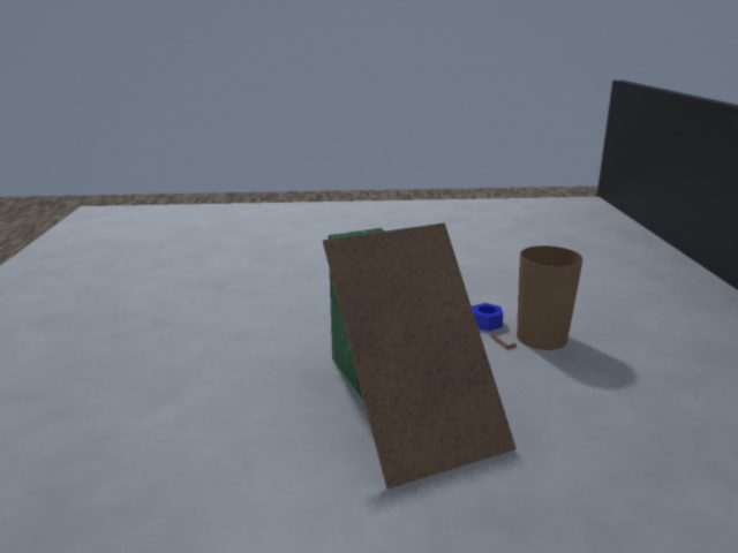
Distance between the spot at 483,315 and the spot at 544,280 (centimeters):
10.8
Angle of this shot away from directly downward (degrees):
68
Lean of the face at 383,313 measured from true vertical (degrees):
40
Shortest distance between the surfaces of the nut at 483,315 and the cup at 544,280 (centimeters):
2.0
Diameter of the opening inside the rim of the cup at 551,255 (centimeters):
7.0
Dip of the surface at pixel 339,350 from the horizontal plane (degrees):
90
